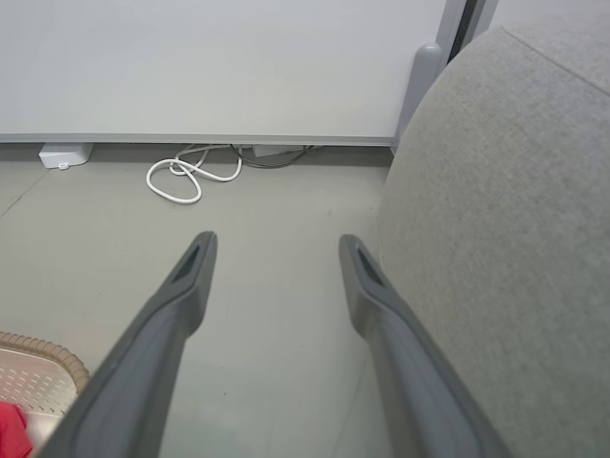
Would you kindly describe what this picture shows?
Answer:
Two grey gripper fingers reach over a pale floor, with a large grey fabric-covered object on the right, a white panel and a looped white cable ahead, and part of a light basket holding something red at the lower left.
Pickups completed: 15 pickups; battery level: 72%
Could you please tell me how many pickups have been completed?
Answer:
15 pickups have been completed.
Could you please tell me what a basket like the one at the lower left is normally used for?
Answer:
It is normally used for holding or carrying small items.
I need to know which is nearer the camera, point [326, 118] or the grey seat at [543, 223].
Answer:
the grey seat at [543, 223]
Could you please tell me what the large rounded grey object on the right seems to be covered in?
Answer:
Grey woven fabric
